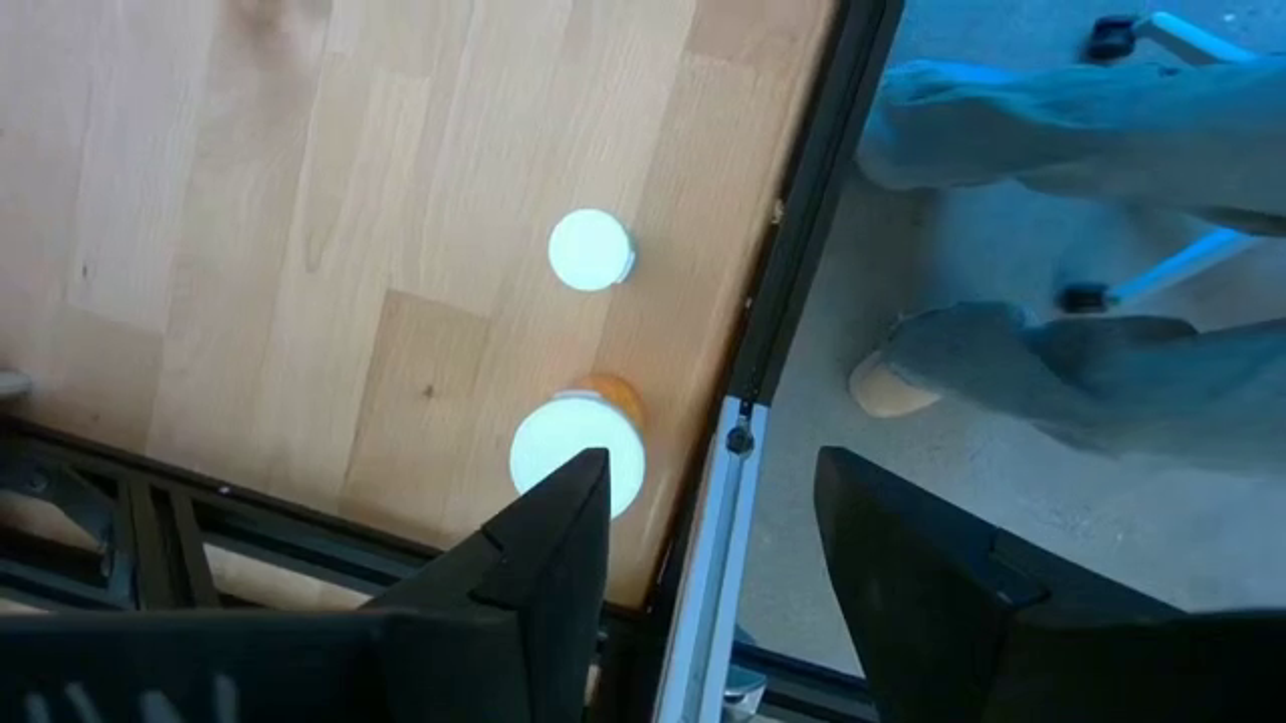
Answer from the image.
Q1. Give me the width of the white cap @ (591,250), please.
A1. 2.7 centimetres, roughly.

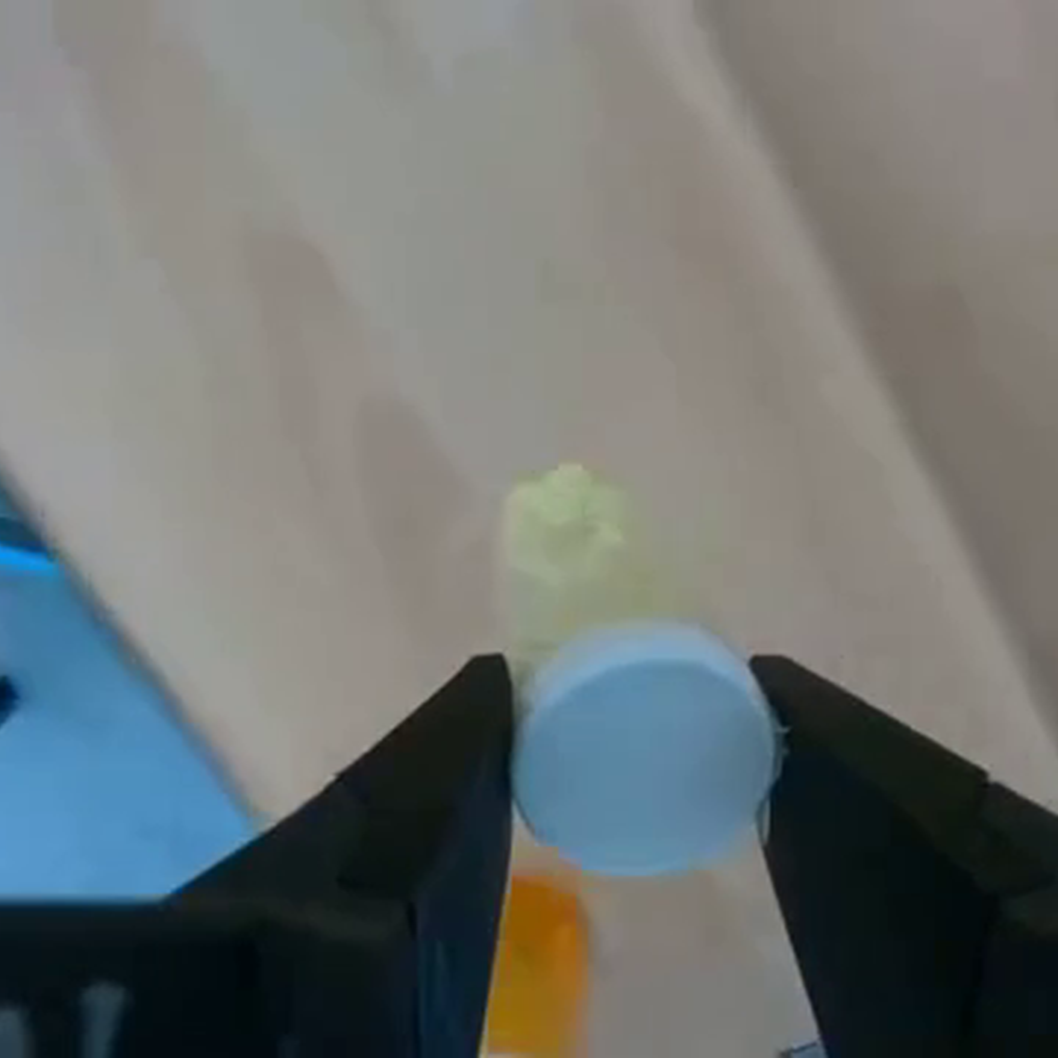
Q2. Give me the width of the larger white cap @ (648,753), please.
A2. 2.4 centimetres, roughly.

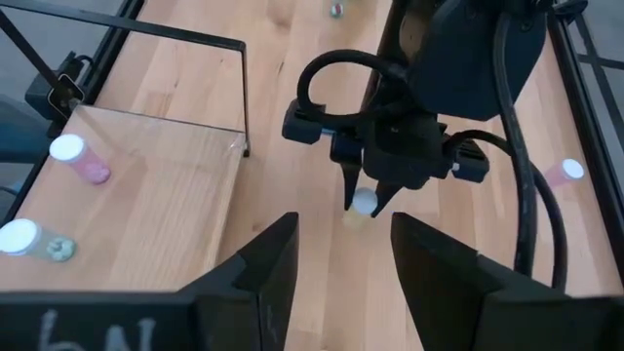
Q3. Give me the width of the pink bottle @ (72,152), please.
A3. 2.5 centimetres, roughly.

